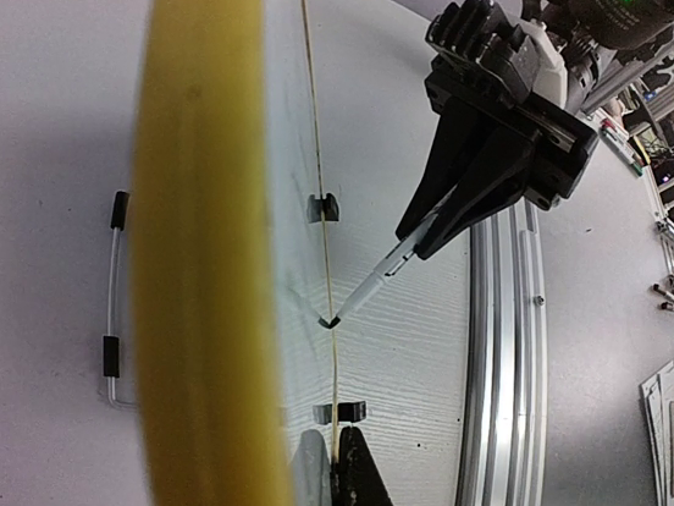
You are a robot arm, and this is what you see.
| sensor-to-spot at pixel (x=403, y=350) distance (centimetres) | 33.4 |
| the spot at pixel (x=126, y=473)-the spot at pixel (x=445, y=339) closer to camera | spot at pixel (x=126, y=473) |
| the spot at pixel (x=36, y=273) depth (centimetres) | 23.3 |
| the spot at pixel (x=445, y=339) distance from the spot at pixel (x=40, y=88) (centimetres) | 41.9 |
